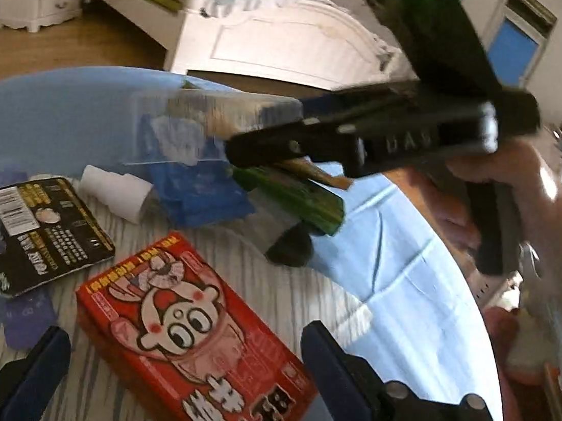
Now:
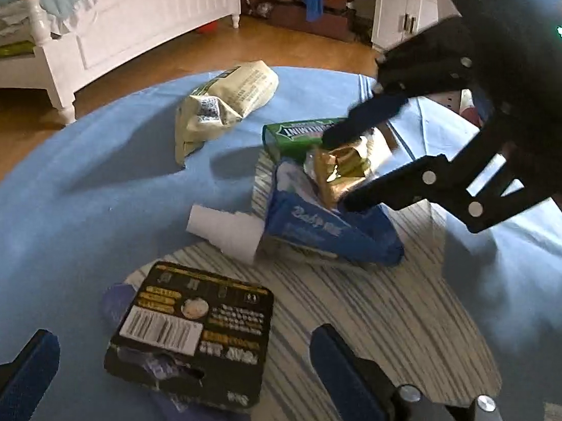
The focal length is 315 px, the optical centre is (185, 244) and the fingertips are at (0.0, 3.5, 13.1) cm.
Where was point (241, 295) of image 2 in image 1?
[89, 235]
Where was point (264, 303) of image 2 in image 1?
[99, 252]
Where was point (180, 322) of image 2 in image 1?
[28, 215]
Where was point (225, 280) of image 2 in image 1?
[90, 219]
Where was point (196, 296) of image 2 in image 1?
[57, 211]
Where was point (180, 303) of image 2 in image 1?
[42, 206]
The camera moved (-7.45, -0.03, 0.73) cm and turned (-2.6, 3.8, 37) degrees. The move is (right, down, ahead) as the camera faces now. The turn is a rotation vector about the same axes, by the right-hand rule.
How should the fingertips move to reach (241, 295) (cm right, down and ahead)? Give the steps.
In image 1: (89, 235)
Lens distortion: small
Corrected for the turn = (89, 235) rotated by (2.6, -3.8, -37) degrees = (77, 289)
Parallax in x = 77 − 241 = -164 px
Pixels from centre = 77 − 185 = -108 px
Depth = (focal length × move right − pixels from centre × move ahead) / parallax = (315 × (-7.45) − (-108) × 0.73) / (-164) = (-2346.75 − (-78.84)) / (-164) = -2267.91 / (-164) = 13.8 cm
Right of the camera = (x − centre x) × depth / focal length = (241 − 185) × 13.8 / 315 = 2.5 cm
Down from the camera = (y − centre y) × depth / focal length = (295 − 244) × 13.8 / 315 = 2.2 cm
From the fingertips = (right, down, depth) − fingertips = (2.5, 2.2, 13.8) − (0.0, 3.5, 13.1) = (2.5, -1.3, 0.7) cm
Between the fingers? maybe
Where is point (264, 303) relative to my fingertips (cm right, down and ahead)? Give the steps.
In image 1: (99, 252)
Lens distortion: small
Corrected for the turn = (99, 252) rotated by (2.6, -3.8, -37) degrees = (96, 296)
Parallax in x = 96 − 264 = -168 px
Pixels from centre = 96 − 185 = -89 px
Depth = (focal length × move right − pixels from centre × move ahead) / parallax = (315 × (-7.45) − (-89) × 0.73) / (-168) = (-2346.75 − (-64.97)) / (-168) = -2281.78 / (-168) = 13.6 cm
Right of the camera = (x − centre x) × depth / focal length = (264 − 185) × 13.6 / 315 = 3.4 cm
Down from the camera = (y − centre y) × depth / focal length = (303 − 244) × 13.6 / 315 = 2.5 cm
From the fingertips = (right, down, depth) − fingertips = (3.4, 2.5, 13.6) − (0.0, 3.5, 13.1) = (3.4, -1.0, 0.5) cm
Between the fingers? maybe
